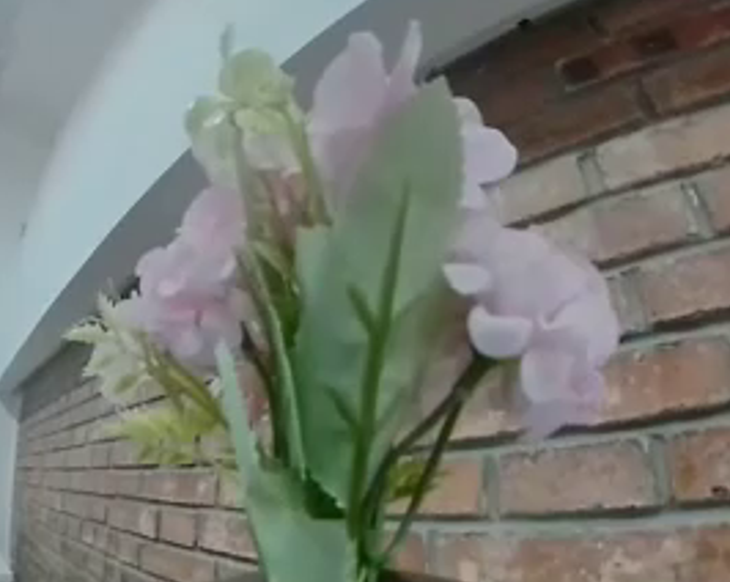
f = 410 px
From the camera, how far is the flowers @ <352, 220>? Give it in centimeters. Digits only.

8.7

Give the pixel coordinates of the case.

No case in view

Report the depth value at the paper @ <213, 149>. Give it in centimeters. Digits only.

Not in frame

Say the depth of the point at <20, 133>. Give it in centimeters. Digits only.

213.1

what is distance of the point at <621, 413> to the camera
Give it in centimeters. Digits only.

24.6

